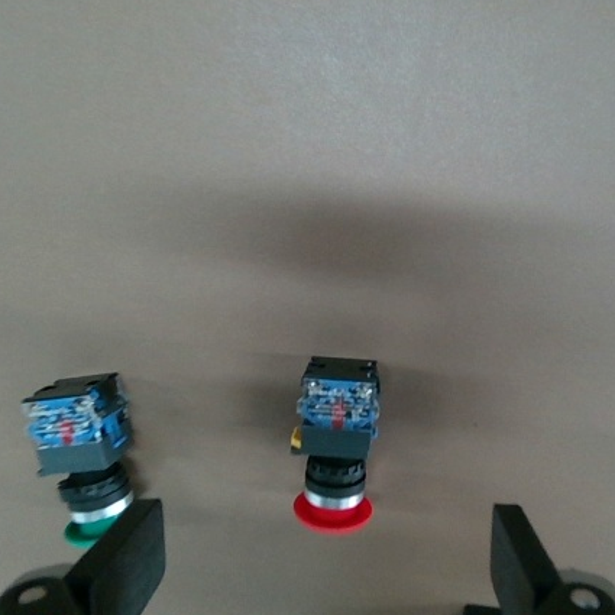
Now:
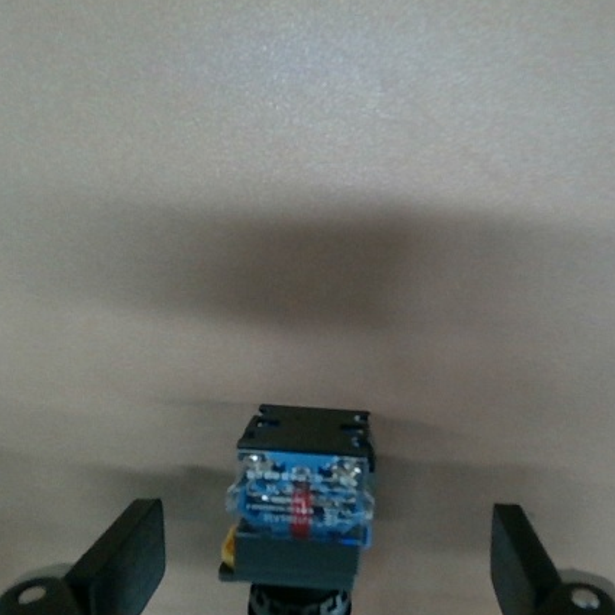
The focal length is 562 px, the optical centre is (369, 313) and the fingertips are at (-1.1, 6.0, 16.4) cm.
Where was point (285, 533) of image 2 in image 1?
[329, 426]
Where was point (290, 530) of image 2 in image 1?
[332, 424]
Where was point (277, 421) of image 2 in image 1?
[323, 365]
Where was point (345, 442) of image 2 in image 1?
[363, 375]
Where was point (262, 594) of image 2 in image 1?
[315, 462]
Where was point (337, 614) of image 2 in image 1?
[358, 475]
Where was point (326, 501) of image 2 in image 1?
[352, 408]
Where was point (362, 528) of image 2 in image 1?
[373, 424]
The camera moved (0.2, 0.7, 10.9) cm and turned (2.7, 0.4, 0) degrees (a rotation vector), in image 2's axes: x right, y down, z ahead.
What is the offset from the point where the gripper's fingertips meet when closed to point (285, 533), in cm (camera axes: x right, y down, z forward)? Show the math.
Match in image 1: (329, 426)
Lens distortion: small
Without the rotation = (329, 426) rotated by (-2.7, -0.4, 0) degrees = (325, 454)
Disparity in y = 454 - 533 = -79 px
Pixels from centre = 454 - 313 = 141 px
Depth = (focal length * move down - pixels from centre * move ahead) / disparity = (562 * 0.7 - 141 * 10.9) / (-79) = (393.4 - 1536.9) / (-79) = -1143.5 / (-79) = 14.5 cm
Right of the camera = (x - centre x) * depth / focal length = (285 - 369) * 14.5 / 562 = -2.2 cm
Down from the camera = (y - centre y) * depth / focal length = (533 - 313) * 14.5 / 562 = 5.7 cm
From the fingertips = (right, down, depth) - fingertips = (-2.2, 5.7, 14.5) - (-1.1, 6.0, 16.4) = (-1.1, -0.3, -1.9) cm
Is that point where the fingertips would close? yes
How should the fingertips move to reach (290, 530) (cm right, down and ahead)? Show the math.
Match in image 1: (332, 424)
Lens distortion: small
Without the rotation = (332, 424) rotated by (-2.7, -0.4, 0) degrees = (328, 452)
Disparity in y = 452 - 530 = -78 px
Pixels from centre = 452 - 313 = 139 px
Depth = (focal length * move down - pixels from centre * move ahead) / disparity = (562 * 0.7 - 139 * 10.9) / (-78) = (393.4 - 1515.1) / (-78) = -1121.7 / (-78) = 14.4 cm
Right of the camera = (x - centre x) * depth / focal length = (290 - 369) * 14.4 / 562 = -2.0 cm
Down from the camera = (y - centre y) * depth / focal length = (530 - 313) * 14.4 / 562 = 5.6 cm
From the fingertips = (right, down, depth) - fingertips = (-2.0, 5.6, 14.4) - (-1.1, 6.0, 16.4) = (-0.9, -0.4, -2.0) cm
Is that point where the fingertips would close? yes
